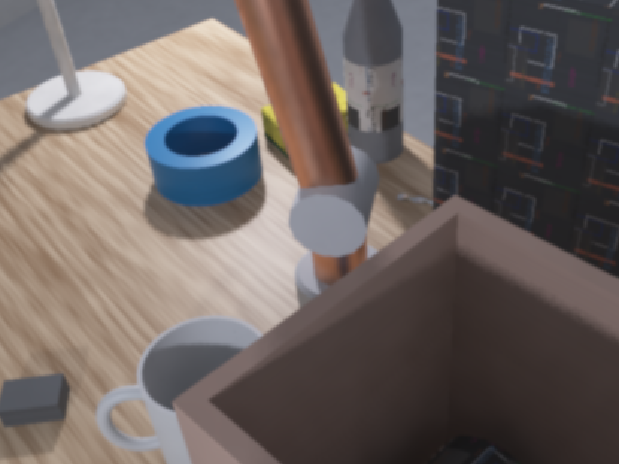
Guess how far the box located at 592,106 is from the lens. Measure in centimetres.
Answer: 52.7
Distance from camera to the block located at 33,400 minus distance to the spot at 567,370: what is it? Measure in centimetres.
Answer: 18.8
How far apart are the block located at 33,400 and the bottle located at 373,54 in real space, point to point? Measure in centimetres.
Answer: 43.5
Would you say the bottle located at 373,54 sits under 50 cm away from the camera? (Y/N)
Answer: N.
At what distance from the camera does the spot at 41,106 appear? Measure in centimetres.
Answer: 98.7
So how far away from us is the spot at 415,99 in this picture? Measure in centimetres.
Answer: 263.6
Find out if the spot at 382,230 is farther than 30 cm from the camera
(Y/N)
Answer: Y.
